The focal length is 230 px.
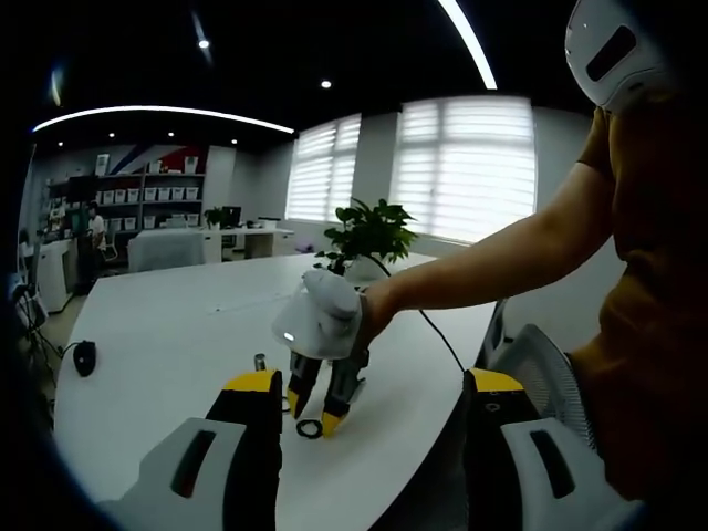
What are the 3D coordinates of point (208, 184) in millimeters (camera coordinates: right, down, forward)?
(-3036, -1698, 3578)

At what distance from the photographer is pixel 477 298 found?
248mm

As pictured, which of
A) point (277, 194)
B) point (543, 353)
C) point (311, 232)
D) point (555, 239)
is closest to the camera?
point (555, 239)

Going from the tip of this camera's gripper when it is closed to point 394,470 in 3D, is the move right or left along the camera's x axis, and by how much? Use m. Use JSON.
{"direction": "right", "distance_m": 0.032}

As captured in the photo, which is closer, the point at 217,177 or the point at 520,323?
the point at 520,323

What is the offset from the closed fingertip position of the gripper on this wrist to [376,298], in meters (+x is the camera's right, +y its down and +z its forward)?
(0.010, -0.029, 0.141)

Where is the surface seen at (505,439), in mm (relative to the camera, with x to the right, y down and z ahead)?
(44, 52, 49)

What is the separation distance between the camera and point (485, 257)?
9.39 inches

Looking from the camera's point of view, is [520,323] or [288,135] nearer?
[520,323]

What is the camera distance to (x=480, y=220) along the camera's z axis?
7.090 feet

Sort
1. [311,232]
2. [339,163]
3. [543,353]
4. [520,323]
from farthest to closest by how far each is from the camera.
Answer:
[311,232] > [339,163] > [520,323] > [543,353]

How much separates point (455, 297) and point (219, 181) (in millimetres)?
5028

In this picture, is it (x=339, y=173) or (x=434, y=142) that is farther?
(x=339, y=173)

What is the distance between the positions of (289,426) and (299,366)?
0.10m

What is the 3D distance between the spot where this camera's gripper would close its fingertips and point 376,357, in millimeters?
368

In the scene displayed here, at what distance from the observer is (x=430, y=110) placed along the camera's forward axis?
7.476ft

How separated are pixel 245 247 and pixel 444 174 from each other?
2.52 metres

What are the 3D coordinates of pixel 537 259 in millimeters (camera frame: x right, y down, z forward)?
(196, -14, 214)

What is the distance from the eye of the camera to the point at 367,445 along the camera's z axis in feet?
0.80

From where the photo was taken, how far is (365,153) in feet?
9.56

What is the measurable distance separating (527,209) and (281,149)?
4422mm

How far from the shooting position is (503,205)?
1.98 m

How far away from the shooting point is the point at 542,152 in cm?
155.9

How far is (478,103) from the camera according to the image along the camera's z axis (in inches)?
75.21

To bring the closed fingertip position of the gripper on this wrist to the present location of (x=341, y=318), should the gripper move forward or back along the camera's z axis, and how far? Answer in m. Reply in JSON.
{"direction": "forward", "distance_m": 0.069}

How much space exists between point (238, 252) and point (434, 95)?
10.416ft

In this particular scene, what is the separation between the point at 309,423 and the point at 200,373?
213 mm
